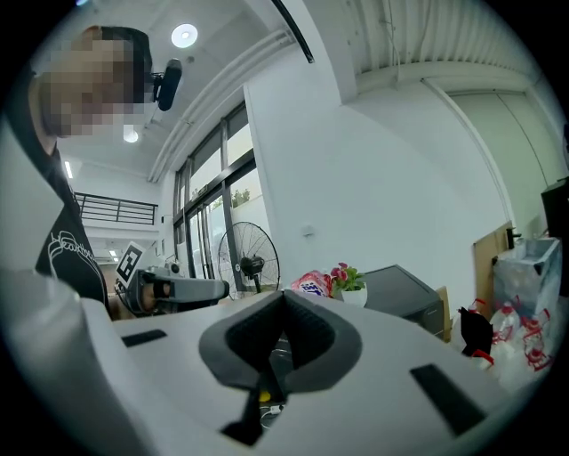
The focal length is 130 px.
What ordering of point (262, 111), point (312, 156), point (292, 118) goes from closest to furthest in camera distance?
point (312, 156) < point (292, 118) < point (262, 111)

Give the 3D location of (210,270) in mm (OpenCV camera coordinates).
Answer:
(-1433, 867, 2361)

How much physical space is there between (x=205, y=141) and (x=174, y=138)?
101.8 cm

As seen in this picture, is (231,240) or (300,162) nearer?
(300,162)

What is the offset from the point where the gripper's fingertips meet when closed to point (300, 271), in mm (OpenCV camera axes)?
(158, 366, 1093)

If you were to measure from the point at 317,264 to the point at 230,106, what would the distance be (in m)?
3.886

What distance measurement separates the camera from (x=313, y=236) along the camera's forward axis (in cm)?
116.8

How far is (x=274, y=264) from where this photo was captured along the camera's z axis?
1205 mm

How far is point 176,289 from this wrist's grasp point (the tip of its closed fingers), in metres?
0.142

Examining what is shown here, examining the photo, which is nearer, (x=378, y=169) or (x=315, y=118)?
(x=378, y=169)

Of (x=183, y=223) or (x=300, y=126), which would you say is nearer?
(x=300, y=126)

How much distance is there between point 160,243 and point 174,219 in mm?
839

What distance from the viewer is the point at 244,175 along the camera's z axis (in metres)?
2.109

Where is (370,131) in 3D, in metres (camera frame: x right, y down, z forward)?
(0.794, -0.867, 0.953)

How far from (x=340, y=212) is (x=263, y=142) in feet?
4.280

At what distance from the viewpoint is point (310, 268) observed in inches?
45.43

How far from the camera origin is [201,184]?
9.412 ft

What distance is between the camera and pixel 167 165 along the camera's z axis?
355.5 cm

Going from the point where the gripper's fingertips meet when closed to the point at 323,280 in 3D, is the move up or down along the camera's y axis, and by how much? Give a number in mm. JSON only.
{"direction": "down", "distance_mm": 181}

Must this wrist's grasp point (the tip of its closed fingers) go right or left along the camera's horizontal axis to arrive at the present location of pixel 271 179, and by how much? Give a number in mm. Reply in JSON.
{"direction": "left", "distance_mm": 126}

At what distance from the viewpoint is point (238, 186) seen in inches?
85.28

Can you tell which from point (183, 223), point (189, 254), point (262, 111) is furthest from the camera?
point (183, 223)

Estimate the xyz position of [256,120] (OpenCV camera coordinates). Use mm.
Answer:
(-402, -1557, 1669)

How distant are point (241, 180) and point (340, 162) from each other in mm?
1640

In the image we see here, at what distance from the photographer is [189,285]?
0.147 meters

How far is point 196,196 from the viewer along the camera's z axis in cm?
269.8

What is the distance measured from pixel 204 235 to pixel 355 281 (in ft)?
9.257
